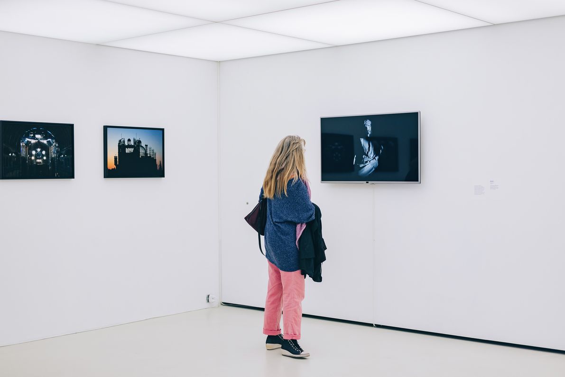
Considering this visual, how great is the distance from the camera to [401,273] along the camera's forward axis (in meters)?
5.37

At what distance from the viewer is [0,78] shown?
4914 mm

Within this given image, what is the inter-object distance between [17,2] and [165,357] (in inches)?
106

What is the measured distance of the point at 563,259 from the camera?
4.60 m

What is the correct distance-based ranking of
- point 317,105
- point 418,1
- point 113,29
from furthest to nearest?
1. point 317,105
2. point 113,29
3. point 418,1

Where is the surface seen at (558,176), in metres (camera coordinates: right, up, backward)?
(2.03, 0.09, -4.61)

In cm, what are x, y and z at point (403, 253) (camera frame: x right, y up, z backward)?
(103, -56, -536)

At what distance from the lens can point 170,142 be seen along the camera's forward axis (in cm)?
612

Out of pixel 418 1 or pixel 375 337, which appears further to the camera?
pixel 375 337

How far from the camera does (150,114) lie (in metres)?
5.95

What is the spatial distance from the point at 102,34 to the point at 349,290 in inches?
121

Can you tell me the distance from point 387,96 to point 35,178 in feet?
9.92

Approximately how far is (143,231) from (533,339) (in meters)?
3.49

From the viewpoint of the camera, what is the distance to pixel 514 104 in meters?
4.79

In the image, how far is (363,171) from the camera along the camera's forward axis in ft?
17.9

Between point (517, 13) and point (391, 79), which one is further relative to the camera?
point (391, 79)

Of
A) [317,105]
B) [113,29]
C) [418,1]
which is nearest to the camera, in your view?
[418,1]

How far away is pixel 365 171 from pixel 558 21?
1895mm

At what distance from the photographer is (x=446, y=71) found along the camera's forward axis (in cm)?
510

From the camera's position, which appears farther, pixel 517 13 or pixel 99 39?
pixel 99 39

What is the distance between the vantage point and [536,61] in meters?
4.68

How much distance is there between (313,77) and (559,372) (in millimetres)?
3229

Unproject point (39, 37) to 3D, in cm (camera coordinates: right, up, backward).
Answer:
(-199, 124, -514)
